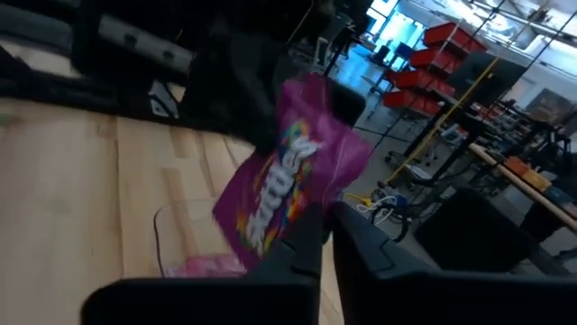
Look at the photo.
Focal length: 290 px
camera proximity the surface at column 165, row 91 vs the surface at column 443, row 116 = the surface at column 165, row 91
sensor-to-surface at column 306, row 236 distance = 7.7 centimetres
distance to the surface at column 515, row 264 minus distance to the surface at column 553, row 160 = -45.8 centimetres
